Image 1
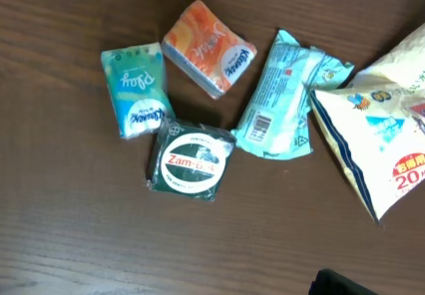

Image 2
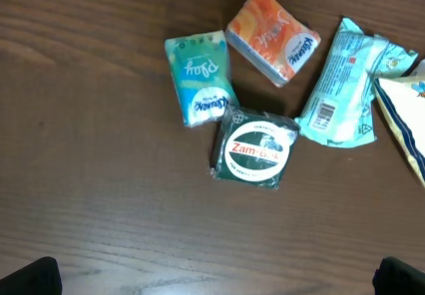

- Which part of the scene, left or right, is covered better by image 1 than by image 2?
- Right
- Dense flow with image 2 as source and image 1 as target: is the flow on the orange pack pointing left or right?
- Left
